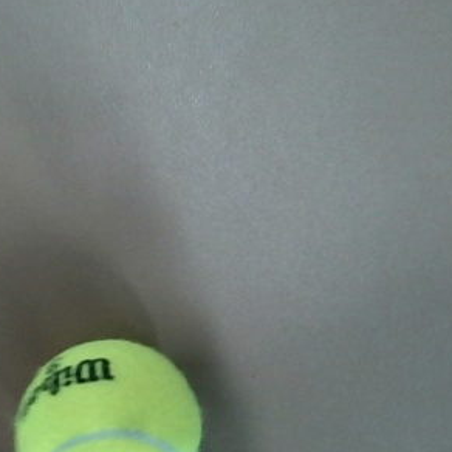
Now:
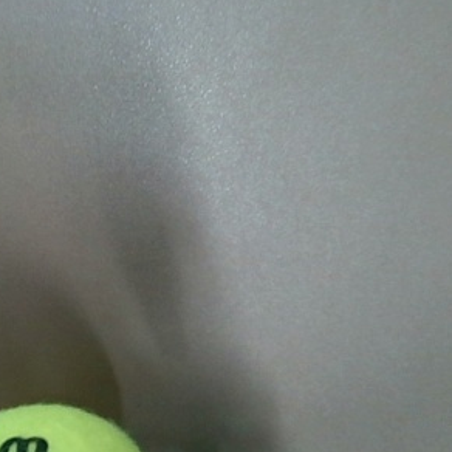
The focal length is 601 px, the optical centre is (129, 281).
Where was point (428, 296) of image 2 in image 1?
[383, 233]
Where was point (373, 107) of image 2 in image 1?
[324, 94]
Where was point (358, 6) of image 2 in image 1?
[303, 20]
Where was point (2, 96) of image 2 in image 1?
[45, 118]
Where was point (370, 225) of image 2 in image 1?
[332, 183]
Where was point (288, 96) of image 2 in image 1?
[258, 93]
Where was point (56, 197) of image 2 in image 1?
[92, 189]
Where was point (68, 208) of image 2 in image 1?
[102, 196]
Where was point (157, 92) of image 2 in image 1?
[159, 102]
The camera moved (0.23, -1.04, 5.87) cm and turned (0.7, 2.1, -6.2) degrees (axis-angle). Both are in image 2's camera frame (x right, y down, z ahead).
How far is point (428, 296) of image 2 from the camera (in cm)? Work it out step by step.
Same point in image 1: (383, 233)
Lens distortion: small
Corrected for the turn = (383, 233) rotated by (-0.7, -2.1, 6.2) degrees = (361, 267)
Disparity in x = 361 - 428 = -67 px
Pixels from centre = 361 - 129 = 232 px
Depth = (focal length * move right - pixels from centre * move ahead) / disparity = (601 * 0.23 - 232 * 5.87) / (-67) = (138.23 - 1361.84) / (-67) = -1223.61 / (-67) = 18.3 cm
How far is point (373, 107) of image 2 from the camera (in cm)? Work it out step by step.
Same point in image 1: (324, 94)
Lens distortion: small
Corrected for the turn = (324, 94) rotated by (-0.7, -2.1, 6.2) degrees = (318, 125)
Disparity in x = 318 - 373 = -55 px
Pixels from centre = 318 - 129 = 189 px
Depth = (focal length * move right - pixels from centre * move ahead) / disparity = (601 * 0.23 - 189 * 5.87) / (-55) = (138.23 - 1109.43) / (-55) = -971.2 / (-55) = 17.7 cm
